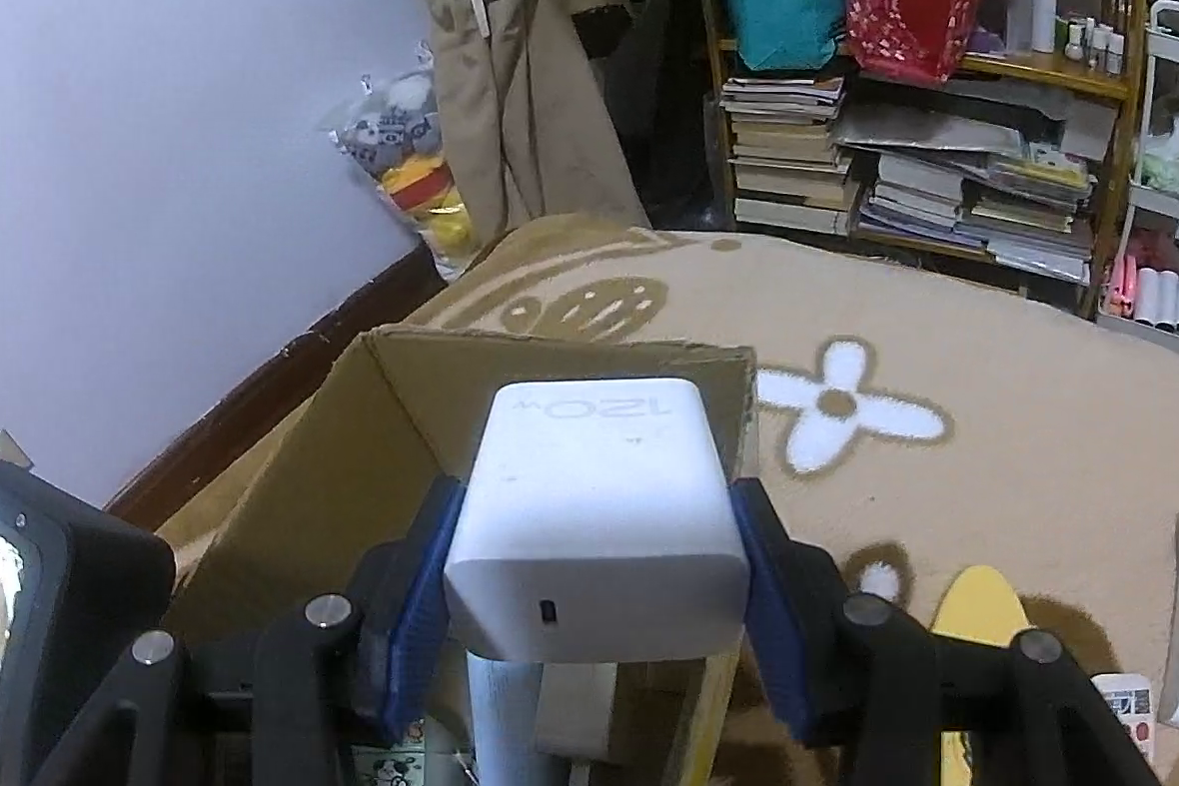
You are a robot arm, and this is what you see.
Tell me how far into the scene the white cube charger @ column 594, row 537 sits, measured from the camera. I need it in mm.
Estimated at 97 mm.

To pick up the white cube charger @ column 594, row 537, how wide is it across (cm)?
Around 4.7 cm across.

